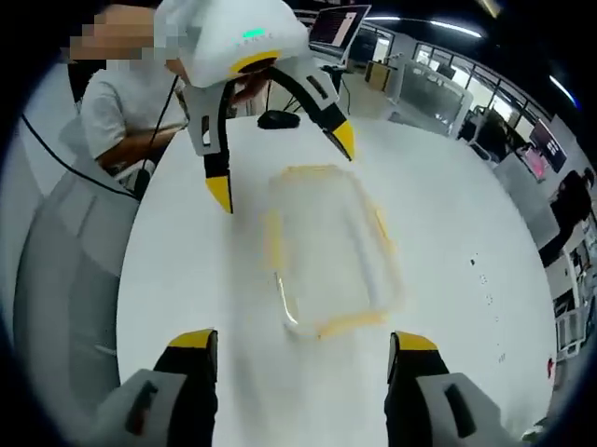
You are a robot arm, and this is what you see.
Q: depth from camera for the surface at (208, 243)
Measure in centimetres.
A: 24.5
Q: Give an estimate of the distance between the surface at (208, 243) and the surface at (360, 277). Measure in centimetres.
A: 20.4
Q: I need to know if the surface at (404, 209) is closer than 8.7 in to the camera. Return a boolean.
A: False
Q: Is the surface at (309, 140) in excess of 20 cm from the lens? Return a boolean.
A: True
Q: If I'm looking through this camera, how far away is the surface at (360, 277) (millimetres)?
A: 235
